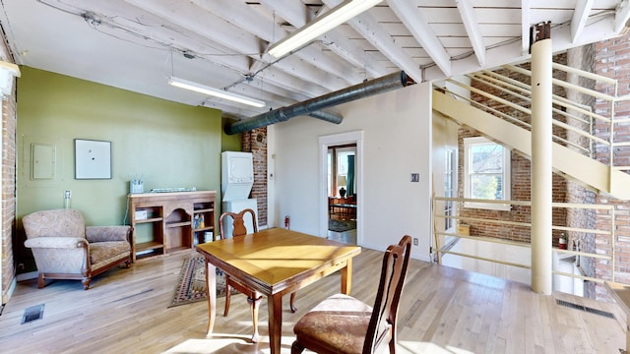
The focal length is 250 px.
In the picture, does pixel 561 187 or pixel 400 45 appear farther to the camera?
pixel 561 187

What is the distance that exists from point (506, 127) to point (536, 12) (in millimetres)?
1435

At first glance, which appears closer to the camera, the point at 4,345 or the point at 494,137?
the point at 4,345

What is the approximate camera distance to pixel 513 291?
2.75 meters

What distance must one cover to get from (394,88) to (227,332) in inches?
126

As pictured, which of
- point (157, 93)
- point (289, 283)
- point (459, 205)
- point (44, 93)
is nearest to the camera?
point (289, 283)

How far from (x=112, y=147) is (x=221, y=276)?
274 cm

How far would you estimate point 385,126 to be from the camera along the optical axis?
4148 millimetres

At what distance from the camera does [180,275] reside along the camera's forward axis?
324 centimetres

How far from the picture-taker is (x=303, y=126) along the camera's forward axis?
17.9 feet

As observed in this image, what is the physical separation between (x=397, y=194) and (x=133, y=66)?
4164mm

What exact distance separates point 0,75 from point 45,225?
1803mm

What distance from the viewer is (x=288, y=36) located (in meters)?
1.98

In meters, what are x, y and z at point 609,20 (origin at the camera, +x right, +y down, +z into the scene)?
(2.84, -1.51, 2.37)

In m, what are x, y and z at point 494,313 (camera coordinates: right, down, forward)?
(1.70, 1.29, 2.34)

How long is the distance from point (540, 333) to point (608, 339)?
447mm

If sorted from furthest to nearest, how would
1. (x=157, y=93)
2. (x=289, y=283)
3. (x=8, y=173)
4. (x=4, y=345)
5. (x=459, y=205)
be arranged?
(x=459, y=205)
(x=157, y=93)
(x=8, y=173)
(x=4, y=345)
(x=289, y=283)

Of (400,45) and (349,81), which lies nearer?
(400,45)

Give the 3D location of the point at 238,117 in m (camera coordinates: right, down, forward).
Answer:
(-1.82, -1.42, 5.87)

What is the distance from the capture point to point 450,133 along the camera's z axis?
5.17 metres

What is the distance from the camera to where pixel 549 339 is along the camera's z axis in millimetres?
1946

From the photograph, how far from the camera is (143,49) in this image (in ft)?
9.21

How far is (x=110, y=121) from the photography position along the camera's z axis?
3867 mm
